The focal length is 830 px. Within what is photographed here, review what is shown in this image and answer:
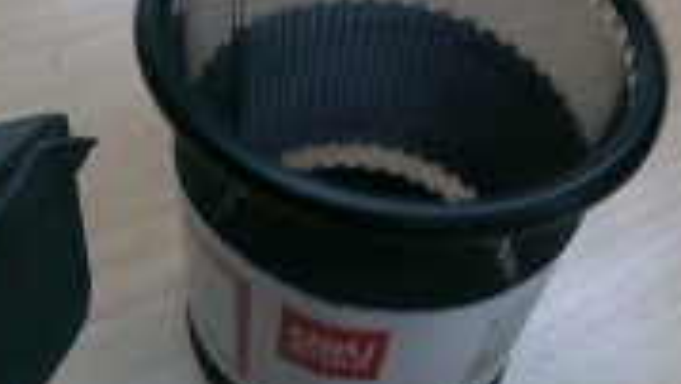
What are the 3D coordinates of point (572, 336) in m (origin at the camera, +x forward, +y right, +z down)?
(0.218, 0.062, 0.038)

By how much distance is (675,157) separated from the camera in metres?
0.260

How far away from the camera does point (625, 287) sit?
0.228 metres

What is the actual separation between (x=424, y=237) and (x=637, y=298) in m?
0.126

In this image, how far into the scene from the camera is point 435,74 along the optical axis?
188 millimetres

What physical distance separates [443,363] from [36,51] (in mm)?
174

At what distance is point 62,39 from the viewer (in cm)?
26.9

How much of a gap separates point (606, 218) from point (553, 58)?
0.294ft

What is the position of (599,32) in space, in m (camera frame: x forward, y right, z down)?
(0.154, 0.050, -0.031)

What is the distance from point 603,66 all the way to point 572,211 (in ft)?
0.128

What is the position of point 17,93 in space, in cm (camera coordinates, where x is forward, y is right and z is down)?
(25.4, -9.7, -3.0)

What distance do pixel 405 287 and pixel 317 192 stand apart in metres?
0.025

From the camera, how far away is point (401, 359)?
0.517 feet

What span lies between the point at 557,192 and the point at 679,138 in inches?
6.31

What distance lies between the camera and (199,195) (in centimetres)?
14.6

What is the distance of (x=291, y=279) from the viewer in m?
0.143

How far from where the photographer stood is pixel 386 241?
0.126 m

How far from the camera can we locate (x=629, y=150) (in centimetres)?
13.0
